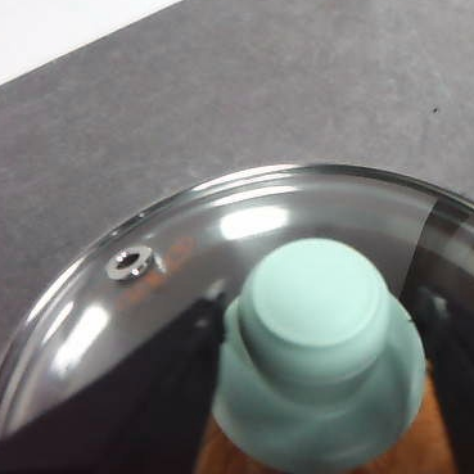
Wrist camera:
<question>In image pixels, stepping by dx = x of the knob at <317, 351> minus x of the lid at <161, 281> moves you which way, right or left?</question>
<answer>right</answer>
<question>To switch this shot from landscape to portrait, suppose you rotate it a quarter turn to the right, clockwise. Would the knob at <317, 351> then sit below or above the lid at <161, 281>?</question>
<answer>below</answer>
